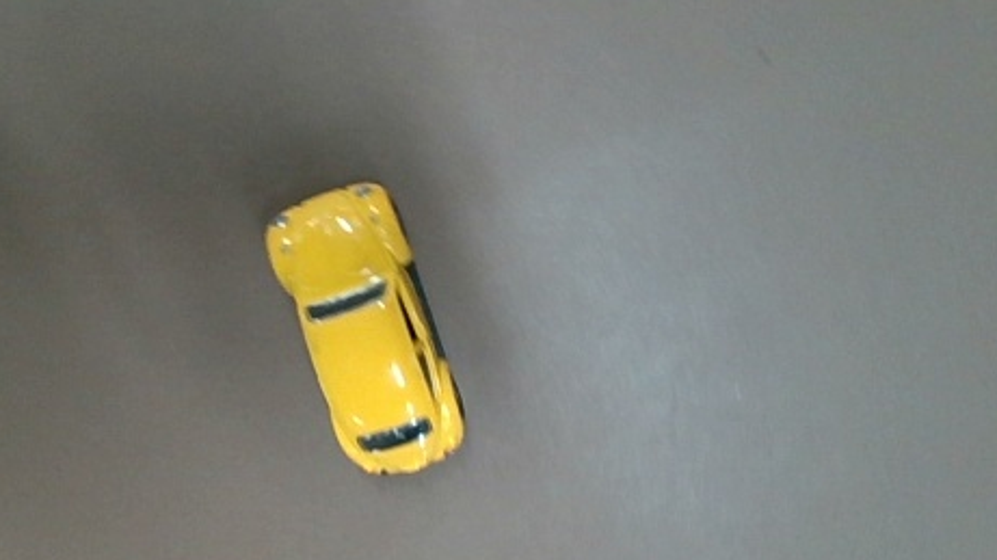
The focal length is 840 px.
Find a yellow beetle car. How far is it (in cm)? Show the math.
Position in the image: (340, 247)
Edge pixels: (317, 195), (421, 468)
Size in the image = sqrt((421 - 317)**2 + (468 - 195)**2) = 292 px
Physical size ~ 10.0 cm
Depth = focal length * physical size / size in the image = 840 * 10.0 / 292 = 28.8 cm
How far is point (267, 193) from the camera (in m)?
0.306
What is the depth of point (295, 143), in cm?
30.2
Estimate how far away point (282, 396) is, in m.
0.318
